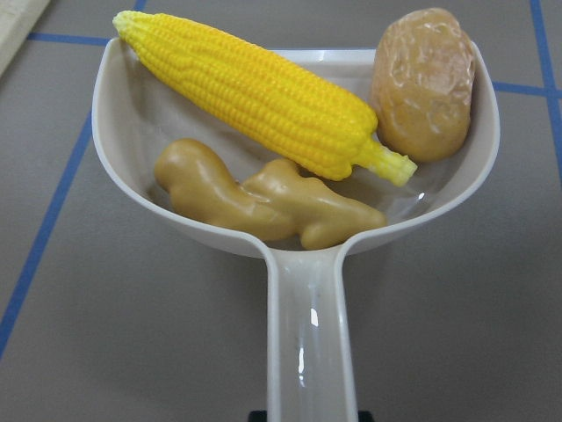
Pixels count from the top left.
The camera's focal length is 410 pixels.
For this image, determine the depth of the spot at pixel (x=543, y=95).
(1) 76 mm
(2) 165 mm
(3) 361 mm
(4) 786 mm

3

The spot at pixel (x=531, y=369) and the spot at pixel (x=308, y=103): which of them is farther from the lens?
(1) the spot at pixel (x=308, y=103)
(2) the spot at pixel (x=531, y=369)

2

Determine whether the spot at pixel (x=282, y=157) is located at a distance greater than 99 mm from the camera.
(1) Yes
(2) No

1

Find the distance between the spot at pixel (x=4, y=308) and the camera.
(1) 284 mm
(2) 166 mm
(3) 97 mm
(4) 488 mm

1

Quick one: depth of the spot at pixel (x=268, y=182)?
(1) 52 mm
(2) 106 mm
(3) 219 mm

3

Measure the spot at pixel (x=531, y=369) to the spot at pixel (x=488, y=101), straight line.
(1) 175 mm
(2) 351 mm
(3) 87 mm

1

At what distance from the camera does the spot at pixel (x=488, y=101) appear?
(1) 226 mm
(2) 111 mm

1

